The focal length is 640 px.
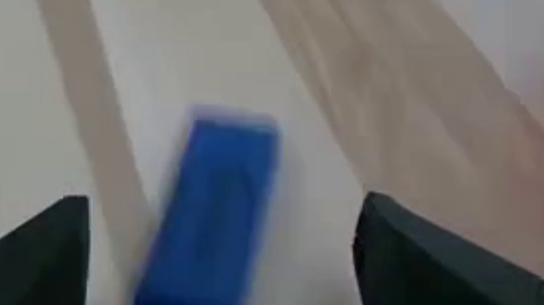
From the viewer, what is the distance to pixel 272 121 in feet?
0.512

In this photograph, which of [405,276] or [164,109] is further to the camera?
[164,109]

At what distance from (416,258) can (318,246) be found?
0.049 m

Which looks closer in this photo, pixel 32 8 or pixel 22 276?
pixel 22 276

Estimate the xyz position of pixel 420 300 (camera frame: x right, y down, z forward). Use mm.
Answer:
(19, 19, 88)

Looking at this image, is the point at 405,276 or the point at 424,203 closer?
the point at 405,276

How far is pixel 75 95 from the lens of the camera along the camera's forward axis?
15.5 cm

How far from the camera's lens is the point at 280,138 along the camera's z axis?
152 mm

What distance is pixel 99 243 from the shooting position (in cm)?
13.0

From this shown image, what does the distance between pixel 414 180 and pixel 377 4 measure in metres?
0.061

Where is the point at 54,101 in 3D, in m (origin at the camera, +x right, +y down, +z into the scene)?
(-0.054, -0.013, 0.153)

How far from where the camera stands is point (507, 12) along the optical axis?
18.9 centimetres

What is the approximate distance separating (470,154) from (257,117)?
4.9 cm

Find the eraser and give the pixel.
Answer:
(202, 231)

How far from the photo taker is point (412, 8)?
18.7 centimetres

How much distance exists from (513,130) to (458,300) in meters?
0.090

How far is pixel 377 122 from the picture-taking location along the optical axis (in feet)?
0.520

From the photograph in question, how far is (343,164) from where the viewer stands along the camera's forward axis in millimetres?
150
